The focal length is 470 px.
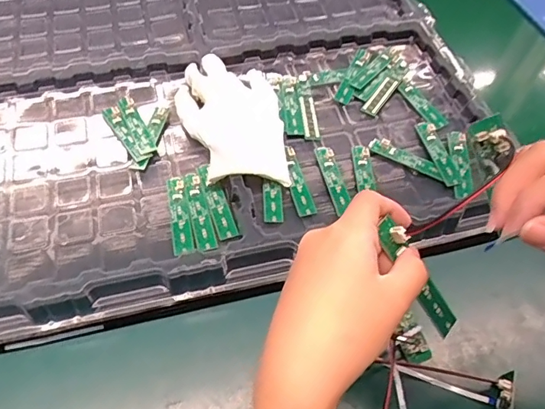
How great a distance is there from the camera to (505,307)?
1.402 feet

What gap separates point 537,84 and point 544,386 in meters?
0.872

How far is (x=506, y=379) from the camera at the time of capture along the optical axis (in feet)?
1.237

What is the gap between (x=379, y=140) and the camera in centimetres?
48.5

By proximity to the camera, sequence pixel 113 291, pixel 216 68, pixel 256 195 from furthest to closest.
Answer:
pixel 216 68
pixel 256 195
pixel 113 291

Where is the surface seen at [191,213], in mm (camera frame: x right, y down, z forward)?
(-74, 8, 430)

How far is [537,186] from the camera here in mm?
222

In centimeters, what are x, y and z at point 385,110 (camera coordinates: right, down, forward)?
(12.6, -10.5, 51.9)

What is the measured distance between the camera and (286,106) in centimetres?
50.8

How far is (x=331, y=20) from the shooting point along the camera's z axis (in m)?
0.601

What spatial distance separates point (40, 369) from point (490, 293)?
40.3 centimetres

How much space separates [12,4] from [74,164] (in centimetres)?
27.8

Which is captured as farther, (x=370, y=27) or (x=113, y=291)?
(x=370, y=27)

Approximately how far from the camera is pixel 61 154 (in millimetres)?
476

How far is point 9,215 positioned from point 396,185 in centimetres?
36.9

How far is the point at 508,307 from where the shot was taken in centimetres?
42.8

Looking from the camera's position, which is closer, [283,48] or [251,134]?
[251,134]

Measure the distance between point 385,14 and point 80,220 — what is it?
466 mm

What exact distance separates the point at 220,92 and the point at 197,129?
5.2 centimetres

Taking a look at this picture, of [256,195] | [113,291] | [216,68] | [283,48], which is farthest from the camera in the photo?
[283,48]

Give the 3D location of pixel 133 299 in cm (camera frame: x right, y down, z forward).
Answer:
(-11.6, 8.0, 38.9)

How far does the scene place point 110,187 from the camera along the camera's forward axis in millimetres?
452

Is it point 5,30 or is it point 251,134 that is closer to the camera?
point 251,134
